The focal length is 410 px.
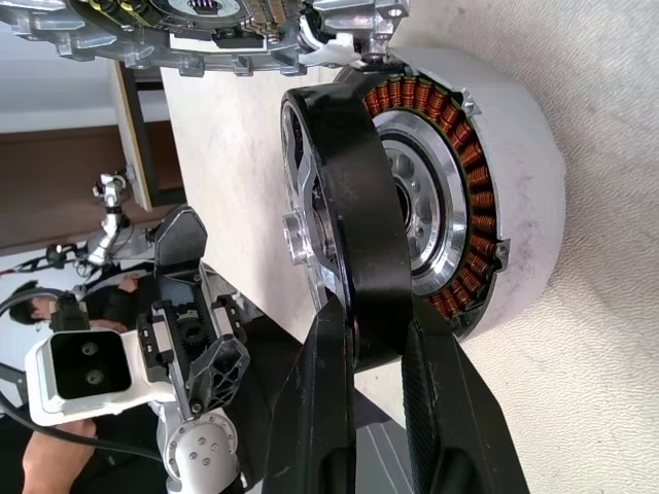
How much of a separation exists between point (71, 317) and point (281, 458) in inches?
8.99

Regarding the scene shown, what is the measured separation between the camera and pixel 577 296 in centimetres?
11.4

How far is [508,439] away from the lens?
6.2cm

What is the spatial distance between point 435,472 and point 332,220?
0.046 meters

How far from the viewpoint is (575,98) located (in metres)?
0.103

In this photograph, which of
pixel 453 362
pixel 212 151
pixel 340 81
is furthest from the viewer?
pixel 212 151

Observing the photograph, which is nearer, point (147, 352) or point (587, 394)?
point (587, 394)

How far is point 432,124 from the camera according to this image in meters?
0.113

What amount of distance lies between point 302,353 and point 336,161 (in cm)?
3.8

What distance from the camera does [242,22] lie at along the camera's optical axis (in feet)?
0.349

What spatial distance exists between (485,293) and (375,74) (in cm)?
7.0

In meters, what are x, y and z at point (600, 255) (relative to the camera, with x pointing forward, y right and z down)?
(0.106, 0.072, 0.003)

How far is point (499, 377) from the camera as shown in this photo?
147 millimetres

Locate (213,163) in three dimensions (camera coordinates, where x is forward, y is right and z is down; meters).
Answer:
(0.444, -0.122, -0.089)

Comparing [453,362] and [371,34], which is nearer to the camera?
[453,362]

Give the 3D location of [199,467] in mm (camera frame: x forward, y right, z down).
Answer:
(280, -88, 155)

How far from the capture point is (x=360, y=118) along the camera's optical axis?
85 millimetres

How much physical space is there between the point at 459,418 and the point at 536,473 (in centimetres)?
10.8

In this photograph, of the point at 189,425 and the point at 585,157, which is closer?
the point at 585,157

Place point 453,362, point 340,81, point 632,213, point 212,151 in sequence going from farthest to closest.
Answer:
point 212,151 > point 340,81 > point 632,213 > point 453,362

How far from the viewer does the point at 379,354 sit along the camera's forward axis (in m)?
0.086

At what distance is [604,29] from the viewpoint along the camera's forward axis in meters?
0.095

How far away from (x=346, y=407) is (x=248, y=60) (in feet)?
0.345
